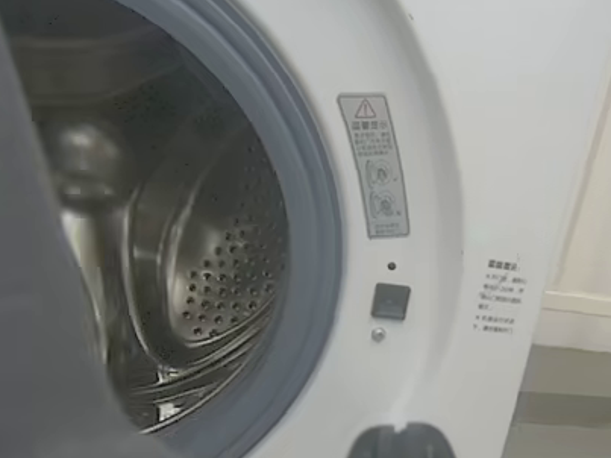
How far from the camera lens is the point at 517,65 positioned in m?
0.381

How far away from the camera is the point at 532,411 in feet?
4.144

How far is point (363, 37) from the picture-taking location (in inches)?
14.91

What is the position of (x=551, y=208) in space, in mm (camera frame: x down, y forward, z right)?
(-11, 405, 138)

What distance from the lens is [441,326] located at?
0.422m

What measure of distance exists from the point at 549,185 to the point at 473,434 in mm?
157

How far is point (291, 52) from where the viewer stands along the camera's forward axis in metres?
0.378

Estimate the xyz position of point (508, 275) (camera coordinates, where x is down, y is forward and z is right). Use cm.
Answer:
(2.7, 41.2, 11.6)

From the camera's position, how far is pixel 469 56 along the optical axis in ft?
1.235

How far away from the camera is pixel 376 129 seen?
0.395 m

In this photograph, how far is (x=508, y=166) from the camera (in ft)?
1.297

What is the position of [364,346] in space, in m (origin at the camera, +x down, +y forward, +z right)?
(0.069, 0.428, 0.035)

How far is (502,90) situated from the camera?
0.383m
